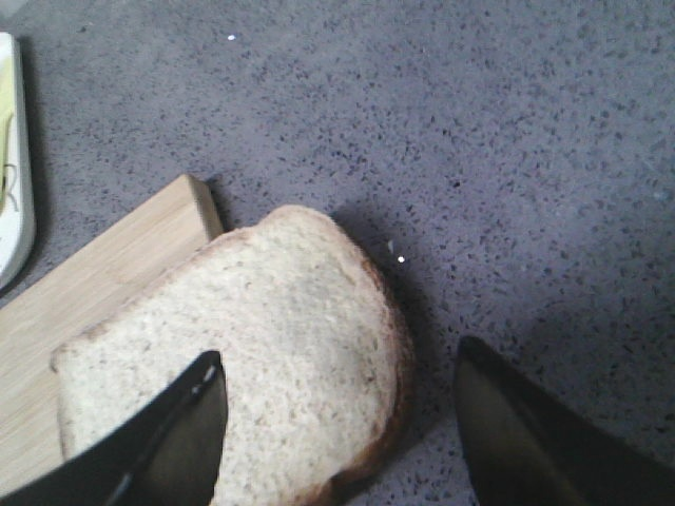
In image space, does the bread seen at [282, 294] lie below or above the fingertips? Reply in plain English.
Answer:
In the picture, the bread seen at [282, 294] is above the fingertips.
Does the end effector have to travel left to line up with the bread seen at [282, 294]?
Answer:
Yep
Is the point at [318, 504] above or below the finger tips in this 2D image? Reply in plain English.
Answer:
The point at [318, 504] appears below the finger tips in the 2D image.
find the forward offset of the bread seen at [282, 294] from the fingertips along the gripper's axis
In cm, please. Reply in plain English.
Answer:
Moving straight along its axis, the tool tip reaches the level of the bread seen at [282, 294] after 6.7 cm.
